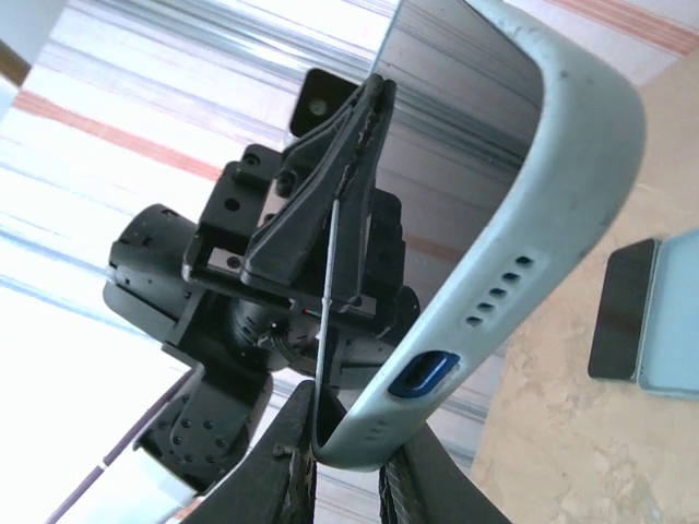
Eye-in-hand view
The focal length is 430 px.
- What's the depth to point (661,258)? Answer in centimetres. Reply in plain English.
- Somewhere near 41.1 cm.
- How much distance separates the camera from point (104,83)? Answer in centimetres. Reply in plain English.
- Maybe 76.2 cm.
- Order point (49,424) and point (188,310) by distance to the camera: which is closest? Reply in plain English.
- I'd say point (188,310).
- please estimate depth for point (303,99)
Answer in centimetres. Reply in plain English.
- It's roughly 22.1 cm from the lens.
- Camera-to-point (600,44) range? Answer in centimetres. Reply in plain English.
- Estimated at 53.8 cm.
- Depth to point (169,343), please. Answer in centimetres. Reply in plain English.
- About 26.0 cm from the camera.
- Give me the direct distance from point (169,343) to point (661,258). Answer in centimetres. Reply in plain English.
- approx 44.0 cm
